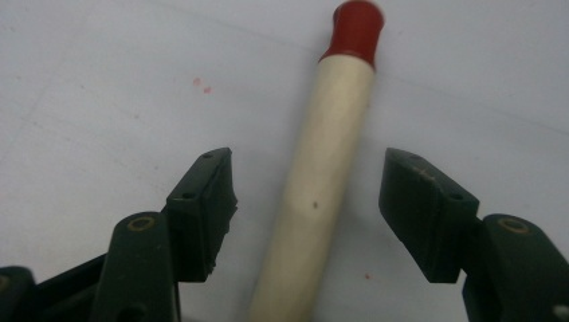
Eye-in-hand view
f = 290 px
For the brush handle at pixel (322, 167) versus the surface at (274, 103), the deeper object is the surface at (274, 103).
The surface at (35, 117) is at a depth of 12.8 cm.
The scene depth at the surface at (168, 154) is 12.7 cm.
